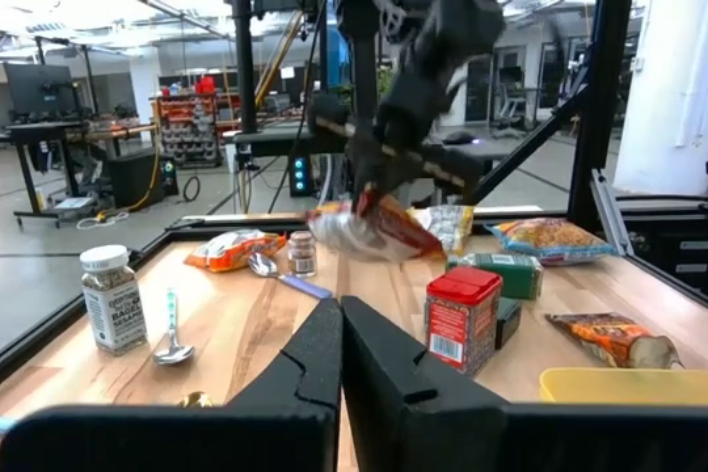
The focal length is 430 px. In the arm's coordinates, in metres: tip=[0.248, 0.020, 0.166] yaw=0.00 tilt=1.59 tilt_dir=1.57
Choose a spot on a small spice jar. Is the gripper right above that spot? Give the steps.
Small spice jar: pixel (109, 283)
Spot straight below the gripper: below the picture
Error right in the picture ≈ -0.211 m
Error up in the picture ≈ 0.292 m
Picture right, in the arm's axes = (cos(yaw), sin(yaw)) = (cos(0.00), sin(0.00)) = (1.000, 0.000)
Picture up, in the arm's axes = (-sin(yaw), cos(yaw)) = (0.000, 1.000)
Move = error right · picture right + error up · picture up = -0.211 · (1.000, 0.000) + 0.292 · (0.000, 1.000) = (-0.211, 0.292) m
New position = tip + move = (0.248, 0.020) + (-0.211, 0.292) = (0.037, 0.312) m
Length of the move = √((-0.211)² + 0.292²) = 0.360 m
Lined up (within 0.02 m)? 0.360 ≥ 0.02, so no
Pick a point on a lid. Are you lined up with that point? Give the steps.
Lid: pixel (106, 257)
Spot straight below the gripper: below the picture
Error right in the picture ≈ -0.211 m
Error up in the picture ≈ 0.299 m
Picture right, in the arm's axes = (cos(yaw), sin(yaw)) = (cos(0.00), sin(0.00)) = (1.000, 0.000)
Picture up, in the arm's axes = (-sin(yaw), cos(yaw)) = (0.000, 1.000)
Move = error right · picture right + error up · picture up = -0.211 · (1.000, 0.000) + 0.299 · (0.000, 1.000) = (-0.211, 0.299) m
New position = tip + move = (0.248, 0.020) + (-0.211, 0.299) = (0.037, 0.319) m
Length of the move = √((-0.211)² + 0.299²) = 0.366 m
Lined up (within 0.02 m)? 0.366 ≥ 0.02, so no
